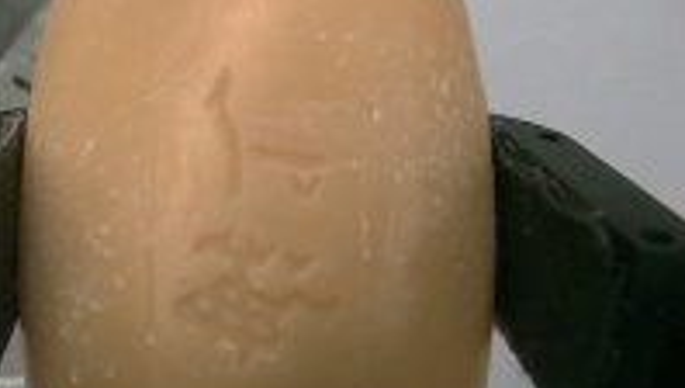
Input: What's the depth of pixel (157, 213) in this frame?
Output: 8.1 centimetres
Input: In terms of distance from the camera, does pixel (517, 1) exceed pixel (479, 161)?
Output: Yes
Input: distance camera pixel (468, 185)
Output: 9.5 centimetres
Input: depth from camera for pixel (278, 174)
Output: 8.3 centimetres
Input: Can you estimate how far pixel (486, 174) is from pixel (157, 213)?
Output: 4.2 centimetres
